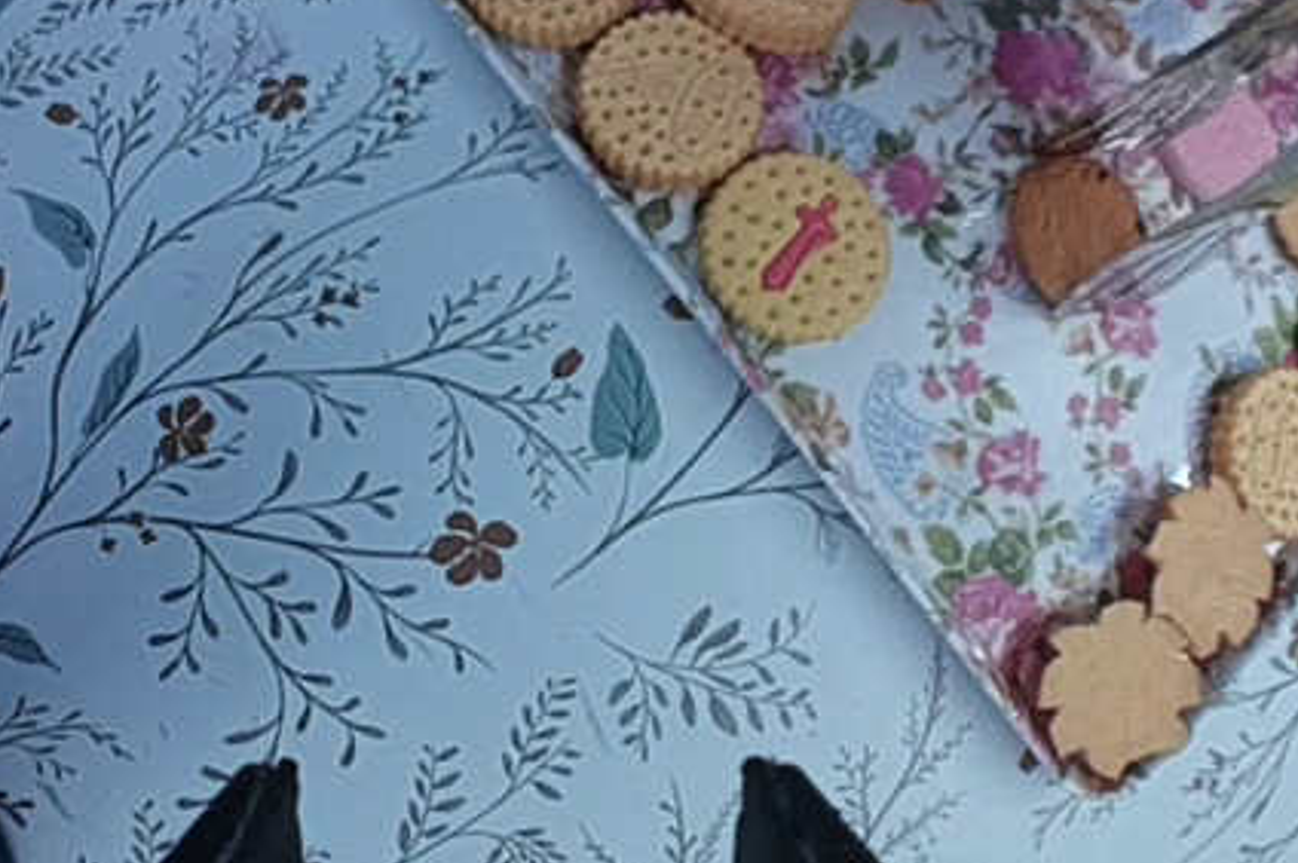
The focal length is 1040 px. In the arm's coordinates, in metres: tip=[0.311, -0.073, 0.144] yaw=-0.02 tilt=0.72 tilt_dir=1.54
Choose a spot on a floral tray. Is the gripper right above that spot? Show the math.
Floral tray: pixel (999, 439)
Where the gripper would land: (515, 675)
Offset right in the picture ≈ 0.122 m
Offset up in the picture ≈ 0.053 m
Picture right, in the arm's axes = (cos(yaw), sin(yaw)) = (cos(-0.02), sin(-0.02)) = (1.000, -0.020)
Picture up, in the arm's axes = (-sin(yaw), cos(yaw)) = (0.020, 1.000)
Move = offset right × picture right + offset up × picture up = 0.122 × (1.000, -0.020) + 0.053 × (0.020, 1.000) = (0.123, 0.051) m
Goal = tip + move = (0.311, -0.073) + (0.123, 0.051) = (0.434, -0.022) m
Length of the move = √(0.123² + 0.051²) = 0.133 m
Lined up (within 0.02 m)? 0.133 ≥ 0.02, so no
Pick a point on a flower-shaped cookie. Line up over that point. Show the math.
Flower-shaped cookie: pixel (1121, 680)
Where the gripper would land: (515, 675)
Offset right in the picture ≈ 0.146 m
Offset up in the picture ≈ -0.010 m
Picture right, in the arm's axes = (cos(yaw), sin(yaw)) = (cos(-0.02), sin(-0.02)) = (1.000, -0.020)
Picture up, in the arm's axes = (-sin(yaw), cos(yaw)) = (0.020, 1.000)
Move = offset right × picture right + offset up × picture up = 0.146 × (1.000, -0.020) + (-0.010) × (0.020, 1.000) = (0.146, -0.013) m
Goal = tip + move = (0.311, -0.073) + (0.146, -0.013) = (0.457, -0.086) m
Length of the move = √(0.146² + (-0.013)²) = 0.147 m
Lined up before moving (within 0.02 m)? 0.147 ≥ 0.02, so no
